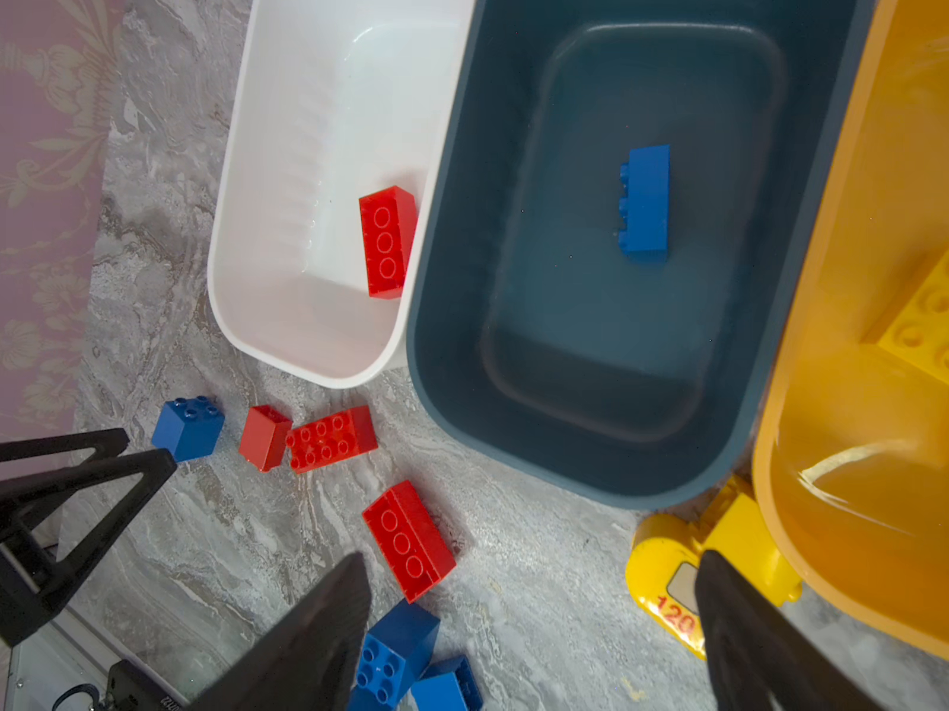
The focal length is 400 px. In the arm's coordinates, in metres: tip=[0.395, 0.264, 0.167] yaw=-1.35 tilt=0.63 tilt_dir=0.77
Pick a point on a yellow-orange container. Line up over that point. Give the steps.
Yellow-orange container: pixel (818, 246)
Going straight down, the gripper lands at: (597, 476)
Gap right in the image ~ 0.084 m
Gap up in the image ~ 0.086 m
Image right, in the arm's axes = (cos(yaw), sin(yaw)) = (cos(-1.35), sin(-1.35)) = (0.219, -0.976)
Image up, in the arm's axes = (-sin(yaw), cos(yaw)) = (0.976, 0.219)
Move = gap right * image right + gap up * image up = 0.084 * (0.219, -0.976) + 0.086 * (0.976, 0.219) = (0.102, -0.063) m
Goal = tip + move = (0.395, 0.264) + (0.102, -0.063) = (0.497, 0.201) m
Length of the move = sqrt(0.102**2 + (-0.063)**2) = 0.120 m
Already lined up (within 0.02 m)? 0.120 >= 0.02, so no
